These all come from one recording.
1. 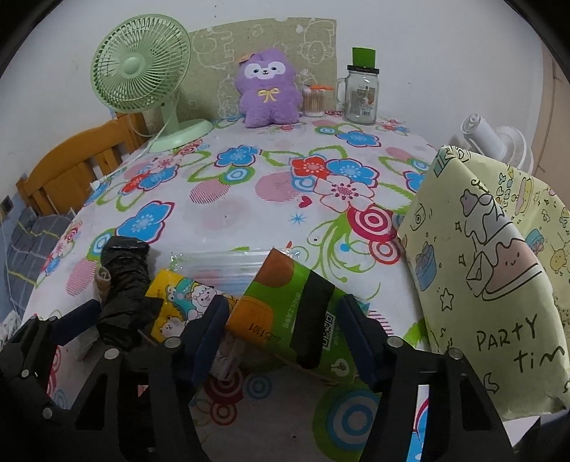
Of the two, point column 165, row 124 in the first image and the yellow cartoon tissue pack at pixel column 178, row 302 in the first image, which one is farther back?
point column 165, row 124 in the first image

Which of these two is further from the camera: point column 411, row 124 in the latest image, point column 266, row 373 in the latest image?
point column 411, row 124 in the latest image

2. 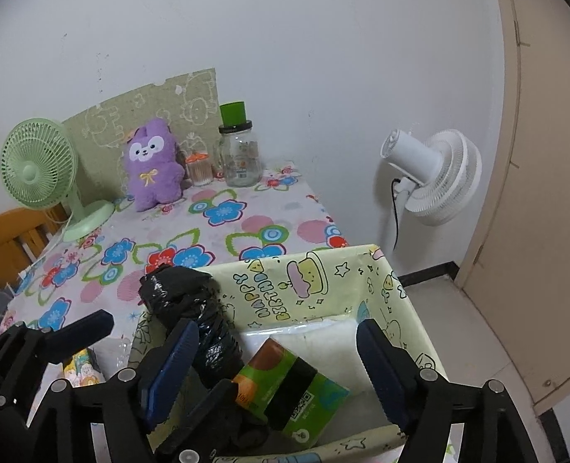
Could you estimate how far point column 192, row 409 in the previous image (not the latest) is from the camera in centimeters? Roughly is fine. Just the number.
10

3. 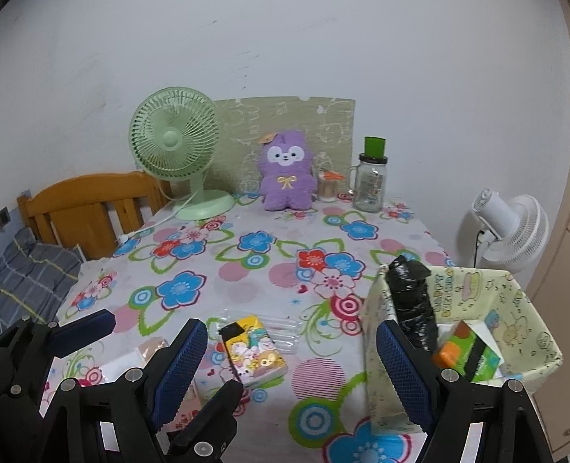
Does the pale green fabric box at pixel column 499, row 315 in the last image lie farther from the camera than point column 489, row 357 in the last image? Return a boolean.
True

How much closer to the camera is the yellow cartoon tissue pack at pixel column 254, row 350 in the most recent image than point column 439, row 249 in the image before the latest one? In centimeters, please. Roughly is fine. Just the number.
81

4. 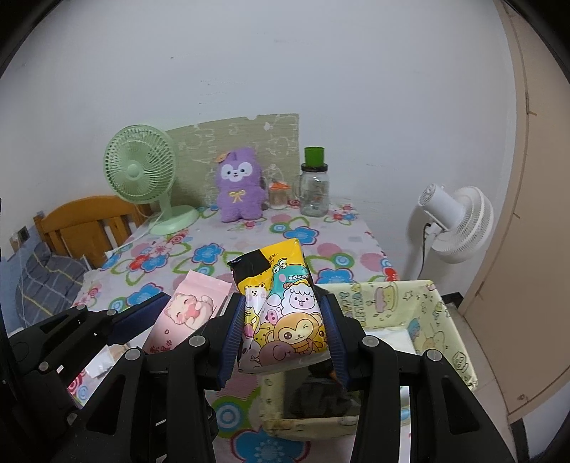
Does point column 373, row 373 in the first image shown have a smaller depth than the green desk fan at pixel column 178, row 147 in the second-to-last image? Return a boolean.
True

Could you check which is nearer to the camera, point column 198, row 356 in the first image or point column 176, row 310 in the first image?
point column 198, row 356 in the first image

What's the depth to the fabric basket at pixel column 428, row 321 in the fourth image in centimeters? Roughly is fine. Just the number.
21

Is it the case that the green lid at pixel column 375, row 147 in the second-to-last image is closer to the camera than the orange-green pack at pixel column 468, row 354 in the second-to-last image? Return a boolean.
False

